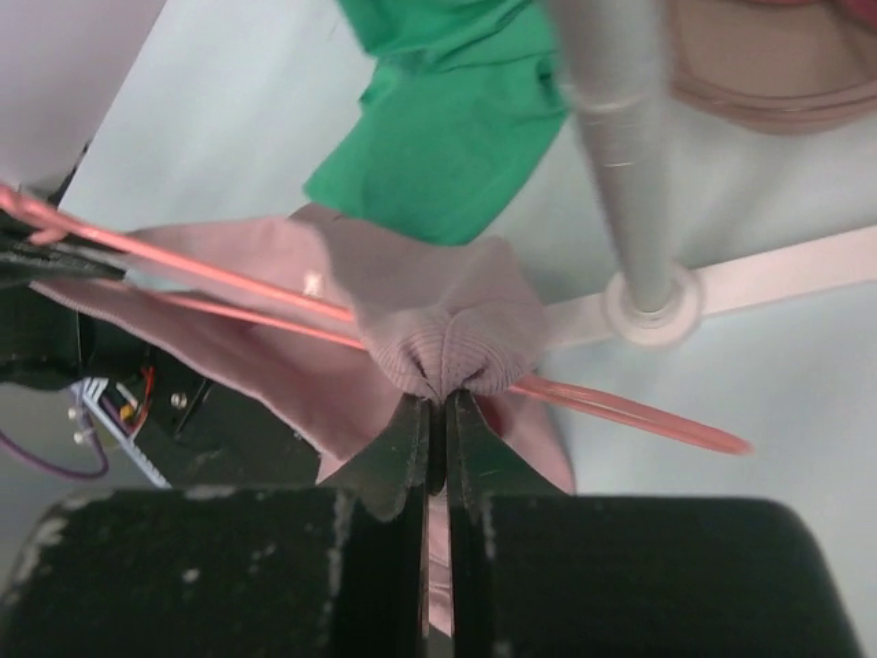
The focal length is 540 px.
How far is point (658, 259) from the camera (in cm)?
22.8
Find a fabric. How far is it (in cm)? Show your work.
Position in the image: (463, 113)
Edges: (360, 99), (554, 135)
Apparent size = √((554 - 360)² + (135 - 99)²) = 197 px
Physical size ≈ 15.1 cm
Depth = focal length · physical size / apparent size = 540 · 15.1 / 197 = 41.4 cm
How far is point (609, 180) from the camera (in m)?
0.157
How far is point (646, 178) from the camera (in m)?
0.155
